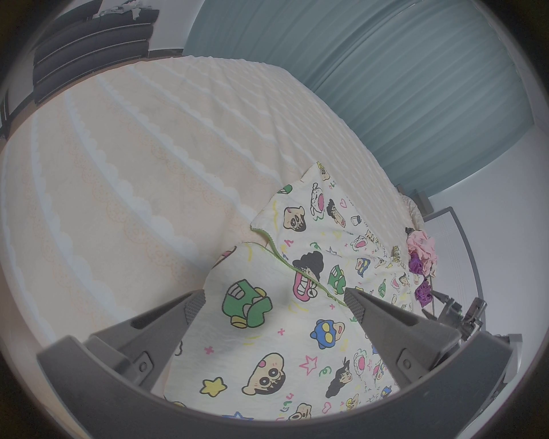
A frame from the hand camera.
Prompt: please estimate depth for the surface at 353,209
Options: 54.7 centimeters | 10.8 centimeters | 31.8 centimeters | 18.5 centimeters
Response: 31.8 centimeters

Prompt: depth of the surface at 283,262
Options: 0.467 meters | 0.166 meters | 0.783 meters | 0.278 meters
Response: 0.166 meters

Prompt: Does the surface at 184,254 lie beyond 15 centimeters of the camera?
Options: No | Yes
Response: No

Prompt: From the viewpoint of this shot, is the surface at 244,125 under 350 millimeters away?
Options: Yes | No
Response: Yes

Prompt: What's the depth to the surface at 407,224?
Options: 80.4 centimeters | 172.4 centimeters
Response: 80.4 centimeters

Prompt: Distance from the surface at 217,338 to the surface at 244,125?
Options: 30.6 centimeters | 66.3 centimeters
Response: 30.6 centimeters

